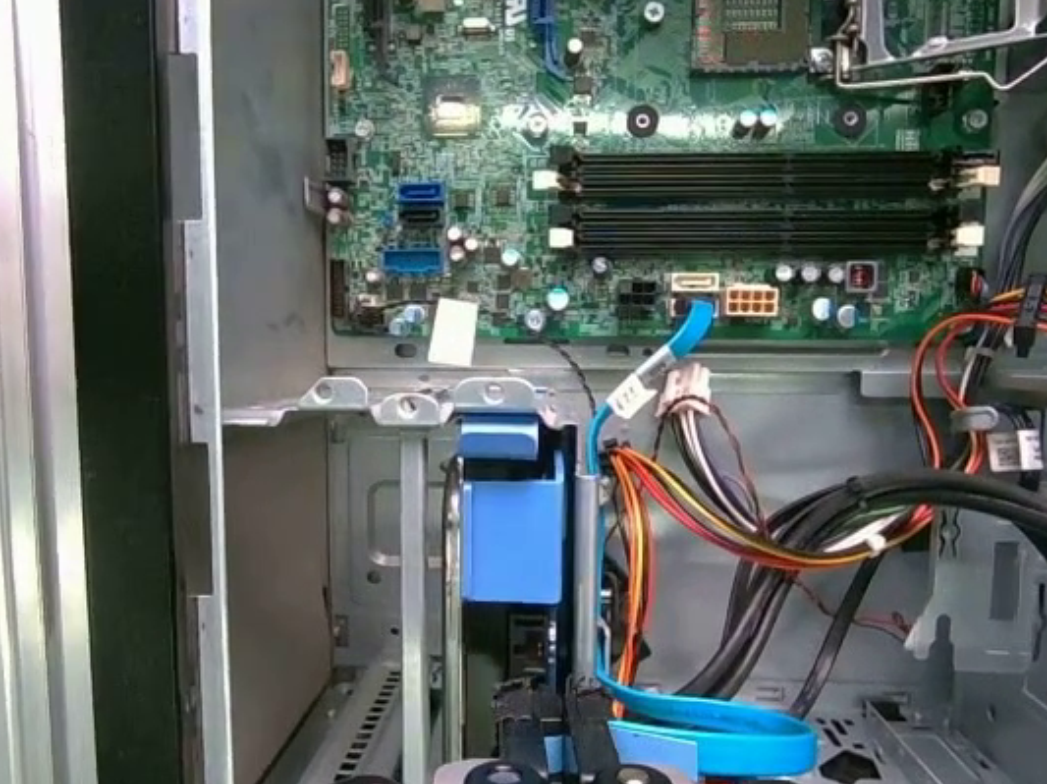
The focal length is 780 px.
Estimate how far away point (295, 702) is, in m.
0.27
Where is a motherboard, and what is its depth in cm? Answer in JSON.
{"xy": [584, 142], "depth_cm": 29.1}
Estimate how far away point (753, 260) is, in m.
0.29
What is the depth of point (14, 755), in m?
0.35
